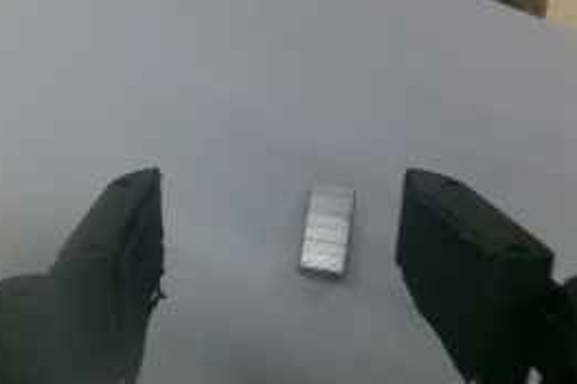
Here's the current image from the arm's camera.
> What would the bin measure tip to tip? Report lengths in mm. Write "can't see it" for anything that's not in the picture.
can't see it
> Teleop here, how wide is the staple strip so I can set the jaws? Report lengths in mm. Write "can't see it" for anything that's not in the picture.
About 12mm.
